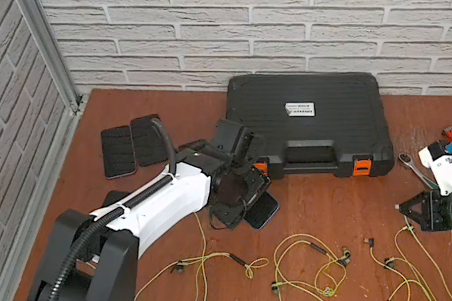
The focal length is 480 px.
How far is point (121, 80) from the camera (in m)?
1.231
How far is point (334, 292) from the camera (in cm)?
90.7
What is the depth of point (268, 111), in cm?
111.0
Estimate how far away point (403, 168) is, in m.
1.100
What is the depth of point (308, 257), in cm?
96.2
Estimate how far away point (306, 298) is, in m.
0.902
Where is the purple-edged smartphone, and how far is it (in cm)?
(117, 153), 111.2 cm
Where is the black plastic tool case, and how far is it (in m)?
(316, 123), 1.107 m
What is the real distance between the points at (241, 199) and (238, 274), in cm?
19.9
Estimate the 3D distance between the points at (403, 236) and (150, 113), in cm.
66.4
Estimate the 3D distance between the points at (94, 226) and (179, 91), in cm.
80.2
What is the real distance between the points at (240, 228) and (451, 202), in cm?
37.9
